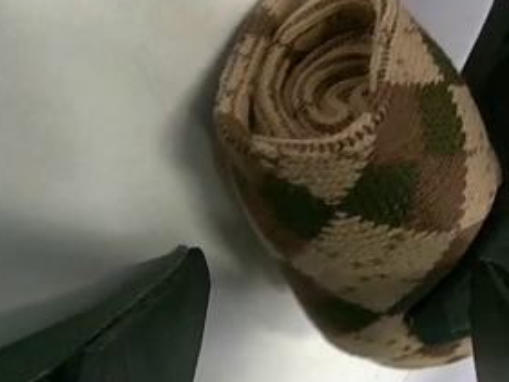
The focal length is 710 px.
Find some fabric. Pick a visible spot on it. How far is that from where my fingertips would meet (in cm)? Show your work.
Where the fingertips would meet: at (333, 271), depth ≈ 14.9 cm
Fabric: at (366, 174), depth ≈ 12.4 cm
Ahead = object depth - fingertip depth = 12.4 - 14.9 = -2.5 cm
Right of the fingertips ≈ 0.7 cm
Down from the fingertips ≈ -2.0 cm
Straight-line distance = sqrt(ahead^2 + right^2 + down^2) = sqrt((-2.5)^2 + 0.7^2 + (-2.0)^2) = 3.3 cm
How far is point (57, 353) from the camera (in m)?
0.089
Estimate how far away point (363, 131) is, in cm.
12.0
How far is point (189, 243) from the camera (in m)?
0.148
